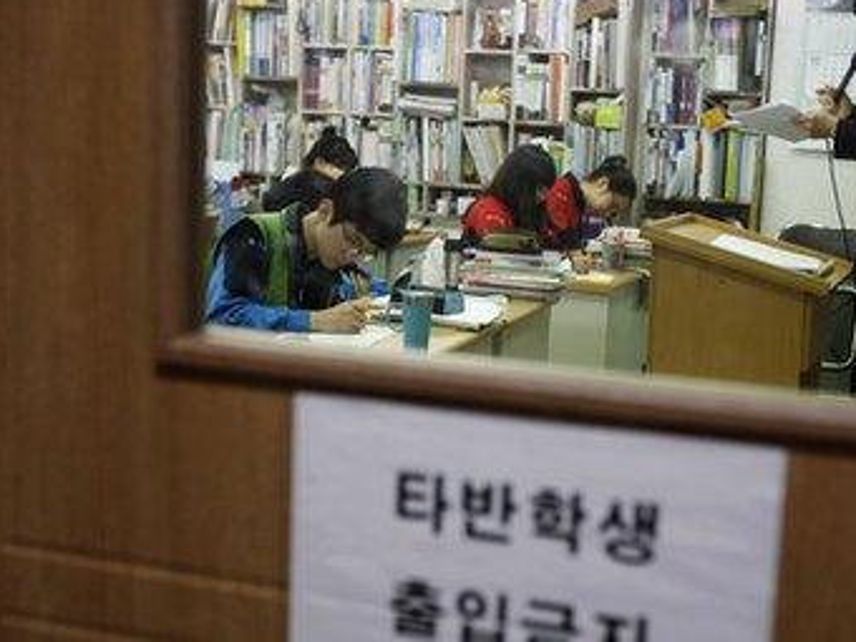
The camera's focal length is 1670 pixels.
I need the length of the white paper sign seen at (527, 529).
Probably 29.5 cm.

